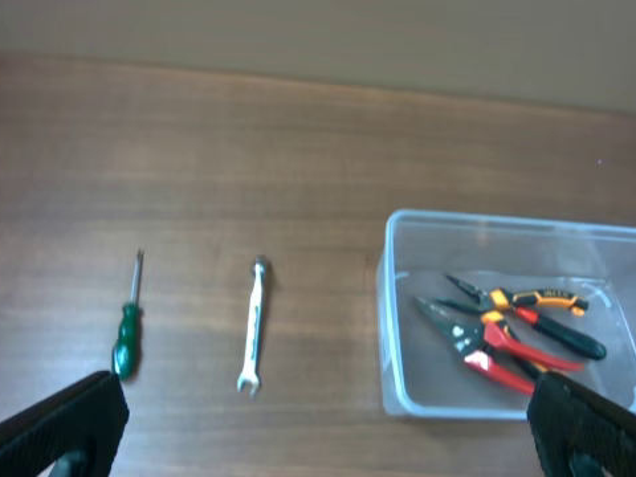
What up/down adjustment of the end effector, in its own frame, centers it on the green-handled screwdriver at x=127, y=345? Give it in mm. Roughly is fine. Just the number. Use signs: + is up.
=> -193
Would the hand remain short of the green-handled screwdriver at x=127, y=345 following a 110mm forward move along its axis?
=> yep
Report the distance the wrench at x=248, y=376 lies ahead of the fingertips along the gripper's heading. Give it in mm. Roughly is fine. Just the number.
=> 237
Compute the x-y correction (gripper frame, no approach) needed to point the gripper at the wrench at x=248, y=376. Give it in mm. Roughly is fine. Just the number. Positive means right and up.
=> (-78, -223)
